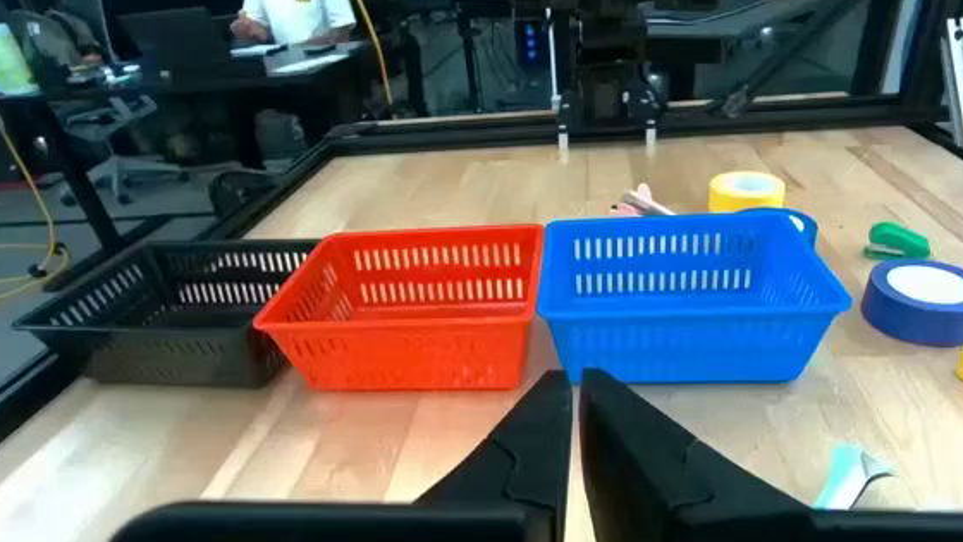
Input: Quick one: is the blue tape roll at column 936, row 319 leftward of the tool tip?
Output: No
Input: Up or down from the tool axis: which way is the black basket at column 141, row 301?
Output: Move the gripper down.
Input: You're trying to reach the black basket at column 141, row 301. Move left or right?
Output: That's left.
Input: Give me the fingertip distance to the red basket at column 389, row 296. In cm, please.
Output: That's about 31.3 centimeters.
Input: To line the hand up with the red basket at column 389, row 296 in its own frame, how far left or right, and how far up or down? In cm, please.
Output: The sideways and vertical offset from the gripper's axis to the red basket at column 389, row 296 is 10.5 centimeters left and 8.2 centimeters down.
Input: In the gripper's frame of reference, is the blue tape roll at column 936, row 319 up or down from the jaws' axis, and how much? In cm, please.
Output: It's 6.4 centimeters down.
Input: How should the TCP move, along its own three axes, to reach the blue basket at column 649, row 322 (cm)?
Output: The gripper should go 5.5 centimeters right, 5.3 centimeters down and 16.5 centimeters forward.
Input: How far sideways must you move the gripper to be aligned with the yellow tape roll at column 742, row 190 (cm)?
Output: 16.4 centimeters right, more or less.
